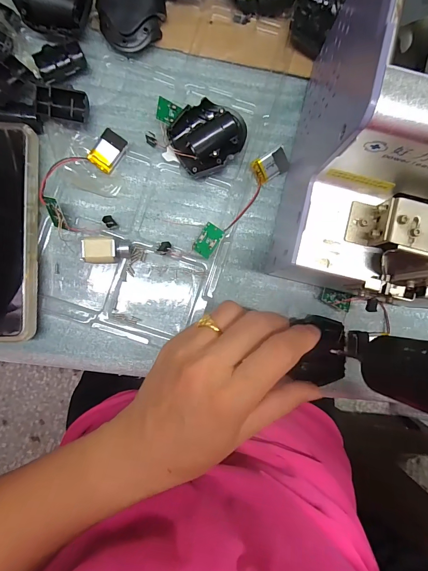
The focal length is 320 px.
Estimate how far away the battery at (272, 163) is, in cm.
26.6
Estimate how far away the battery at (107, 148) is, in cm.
25.9
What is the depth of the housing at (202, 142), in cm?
25.5
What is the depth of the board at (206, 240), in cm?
25.8
